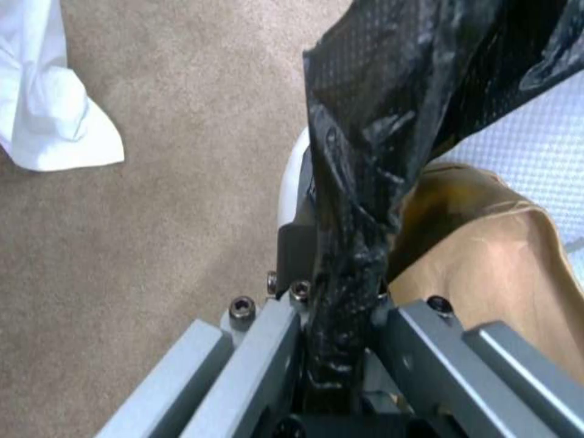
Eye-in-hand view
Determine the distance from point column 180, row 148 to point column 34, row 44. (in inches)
About 7.8 inches.
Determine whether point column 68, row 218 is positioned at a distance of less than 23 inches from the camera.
Yes.
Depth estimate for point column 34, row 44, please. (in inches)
About 13.8 inches.
